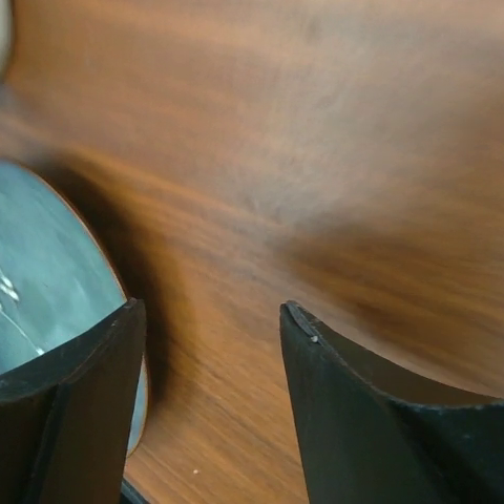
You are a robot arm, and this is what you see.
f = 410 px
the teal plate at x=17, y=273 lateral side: left
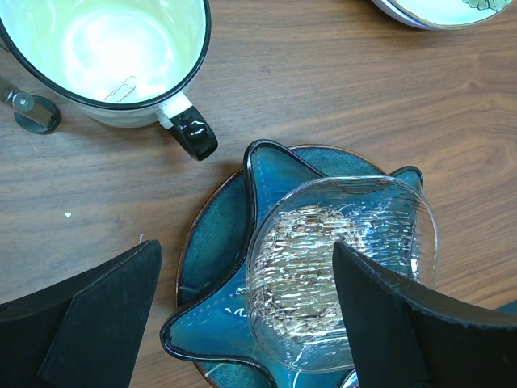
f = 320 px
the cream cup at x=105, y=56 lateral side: left
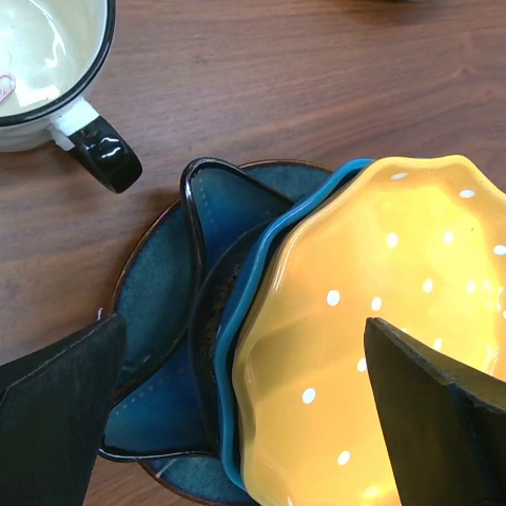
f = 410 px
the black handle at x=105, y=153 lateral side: left
